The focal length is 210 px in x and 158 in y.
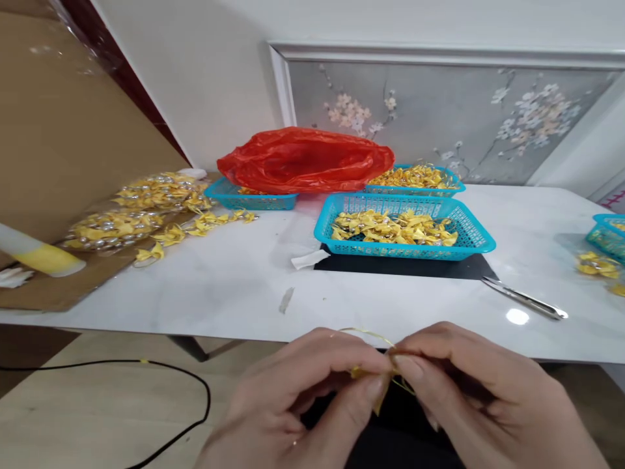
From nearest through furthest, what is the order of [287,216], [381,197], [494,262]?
[494,262] < [381,197] < [287,216]

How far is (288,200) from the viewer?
1.583ft

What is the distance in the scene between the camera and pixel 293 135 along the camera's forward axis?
0.45 meters

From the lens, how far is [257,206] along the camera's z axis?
1.666 ft

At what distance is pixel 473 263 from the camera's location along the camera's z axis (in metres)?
0.32

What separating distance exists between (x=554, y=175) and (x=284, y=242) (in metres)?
0.81

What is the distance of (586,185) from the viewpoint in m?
0.50

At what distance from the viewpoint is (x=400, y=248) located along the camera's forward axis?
0.32 meters

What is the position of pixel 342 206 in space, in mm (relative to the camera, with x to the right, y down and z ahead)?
(68, -84, 458)

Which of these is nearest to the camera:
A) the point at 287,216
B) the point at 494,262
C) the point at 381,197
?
the point at 494,262

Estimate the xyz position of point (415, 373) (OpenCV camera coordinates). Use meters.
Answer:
(0.057, 0.102, 0.107)

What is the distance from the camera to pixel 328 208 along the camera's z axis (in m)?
0.39

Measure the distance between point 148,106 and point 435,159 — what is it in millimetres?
781

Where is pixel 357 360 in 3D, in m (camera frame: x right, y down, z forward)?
(0.024, 0.089, 0.107)

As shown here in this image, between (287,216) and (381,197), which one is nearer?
(381,197)

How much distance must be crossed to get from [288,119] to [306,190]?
304 millimetres

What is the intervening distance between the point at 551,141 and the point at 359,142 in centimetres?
52.4

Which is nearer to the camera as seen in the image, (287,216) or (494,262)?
(494,262)

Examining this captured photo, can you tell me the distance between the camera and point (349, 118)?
0.53 m

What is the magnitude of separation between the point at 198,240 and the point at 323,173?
29.5 centimetres

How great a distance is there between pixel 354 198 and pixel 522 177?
569mm

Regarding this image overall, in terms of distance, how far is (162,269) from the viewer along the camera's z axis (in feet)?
1.23
